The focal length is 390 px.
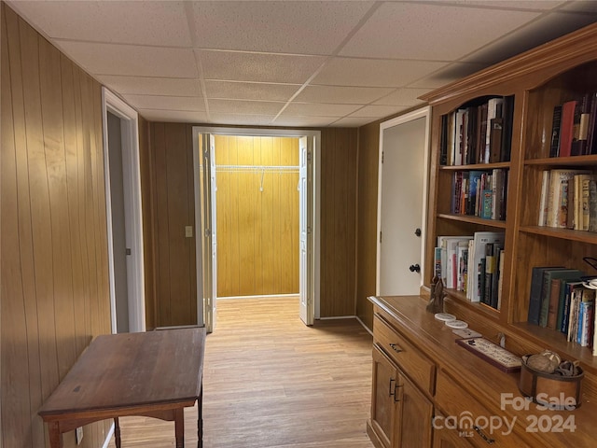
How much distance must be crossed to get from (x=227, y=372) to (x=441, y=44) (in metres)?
2.83

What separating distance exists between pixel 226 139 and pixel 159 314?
7.76 ft

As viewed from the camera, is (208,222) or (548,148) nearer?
(548,148)

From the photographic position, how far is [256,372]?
10.7ft

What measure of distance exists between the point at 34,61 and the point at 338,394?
274cm

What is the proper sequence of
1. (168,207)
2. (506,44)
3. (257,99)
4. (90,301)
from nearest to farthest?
(506,44) < (90,301) < (257,99) < (168,207)

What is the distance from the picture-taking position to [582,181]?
4.80ft

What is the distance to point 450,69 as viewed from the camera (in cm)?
206

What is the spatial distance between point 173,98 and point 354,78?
4.35ft

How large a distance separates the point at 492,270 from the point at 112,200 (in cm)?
283

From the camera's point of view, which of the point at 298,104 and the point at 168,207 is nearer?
the point at 298,104

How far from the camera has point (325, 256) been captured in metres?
4.45

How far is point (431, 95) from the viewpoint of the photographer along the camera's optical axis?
7.25 ft

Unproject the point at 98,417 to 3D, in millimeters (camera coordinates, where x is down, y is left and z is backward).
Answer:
(738, 763, -1487)

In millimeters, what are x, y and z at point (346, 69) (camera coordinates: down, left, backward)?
(-814, -253, -2055)

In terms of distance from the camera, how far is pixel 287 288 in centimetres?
552

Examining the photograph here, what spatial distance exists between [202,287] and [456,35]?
3361 mm

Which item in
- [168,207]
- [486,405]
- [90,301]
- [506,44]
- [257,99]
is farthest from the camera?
[168,207]

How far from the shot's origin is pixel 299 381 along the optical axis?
10.2 ft

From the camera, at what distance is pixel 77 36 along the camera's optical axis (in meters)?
1.60

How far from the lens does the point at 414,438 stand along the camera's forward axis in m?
1.84

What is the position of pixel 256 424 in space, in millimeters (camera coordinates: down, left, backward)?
(1317, 273, -2566)

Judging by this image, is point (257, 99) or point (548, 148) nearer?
point (548, 148)
